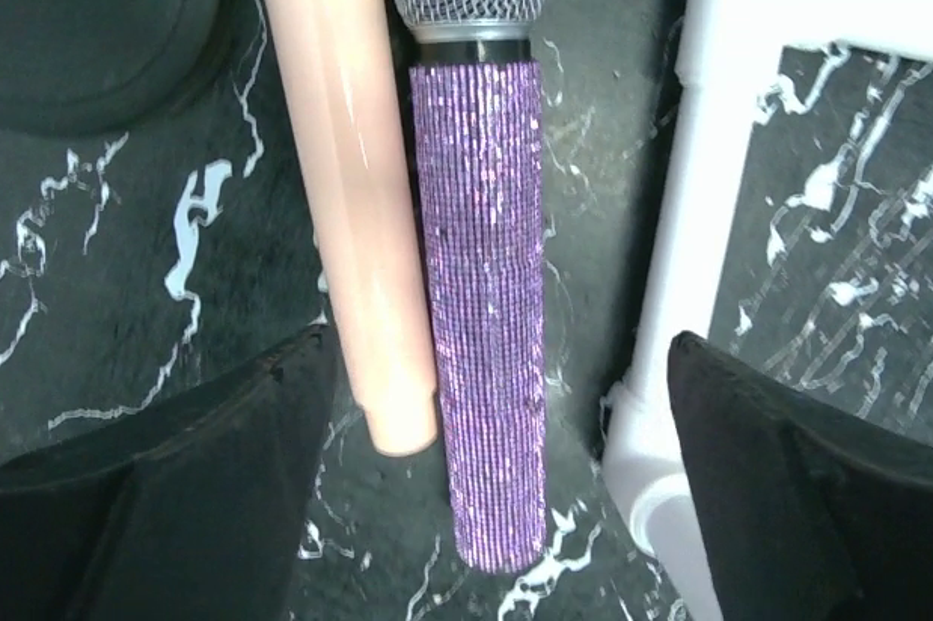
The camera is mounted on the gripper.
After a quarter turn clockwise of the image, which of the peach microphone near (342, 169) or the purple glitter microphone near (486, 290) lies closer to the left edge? The purple glitter microphone
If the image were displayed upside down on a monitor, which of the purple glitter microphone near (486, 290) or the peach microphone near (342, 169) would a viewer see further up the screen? The purple glitter microphone
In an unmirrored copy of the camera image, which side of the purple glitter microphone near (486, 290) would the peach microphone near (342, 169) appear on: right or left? Left
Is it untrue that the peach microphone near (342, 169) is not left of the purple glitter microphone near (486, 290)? Yes
